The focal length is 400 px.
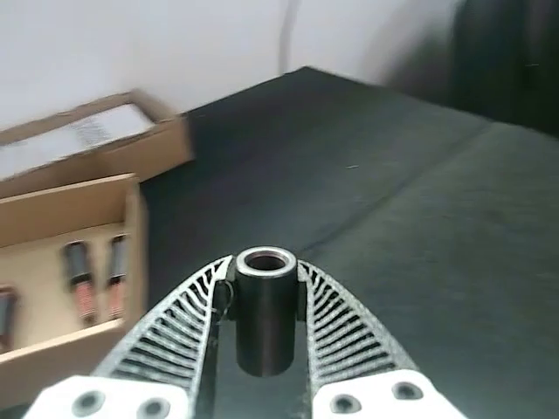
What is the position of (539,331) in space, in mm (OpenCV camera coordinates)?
(150, 73, 226)

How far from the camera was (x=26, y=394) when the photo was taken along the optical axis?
23.4 centimetres

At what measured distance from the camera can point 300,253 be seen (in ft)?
0.960

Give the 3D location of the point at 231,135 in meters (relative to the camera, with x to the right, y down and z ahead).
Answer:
(-0.051, -0.075, 0.441)

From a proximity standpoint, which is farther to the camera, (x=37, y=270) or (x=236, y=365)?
(x=37, y=270)

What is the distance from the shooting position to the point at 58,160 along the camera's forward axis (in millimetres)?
341

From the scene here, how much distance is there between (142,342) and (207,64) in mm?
469

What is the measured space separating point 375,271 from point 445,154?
16.2 cm

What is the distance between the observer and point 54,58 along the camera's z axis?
39.7cm

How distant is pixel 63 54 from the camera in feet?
1.314

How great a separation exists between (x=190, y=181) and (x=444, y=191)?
22.6cm

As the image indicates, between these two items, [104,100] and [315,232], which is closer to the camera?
[315,232]

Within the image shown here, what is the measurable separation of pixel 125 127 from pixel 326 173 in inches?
7.73

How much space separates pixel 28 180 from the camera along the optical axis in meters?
0.336

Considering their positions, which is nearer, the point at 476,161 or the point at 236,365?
the point at 236,365

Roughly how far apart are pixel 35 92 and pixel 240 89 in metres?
0.252

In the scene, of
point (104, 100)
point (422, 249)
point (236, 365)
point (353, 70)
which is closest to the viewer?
point (236, 365)

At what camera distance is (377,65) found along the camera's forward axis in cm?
71.9

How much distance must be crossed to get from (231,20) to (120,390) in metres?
0.504

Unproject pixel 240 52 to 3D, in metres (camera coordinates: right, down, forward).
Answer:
(-0.049, -0.201, 0.531)

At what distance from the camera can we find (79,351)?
23.2cm

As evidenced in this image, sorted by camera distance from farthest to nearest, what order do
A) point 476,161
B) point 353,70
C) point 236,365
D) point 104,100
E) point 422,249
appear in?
point 353,70 > point 104,100 > point 476,161 > point 422,249 > point 236,365

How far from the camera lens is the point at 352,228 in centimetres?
30.8
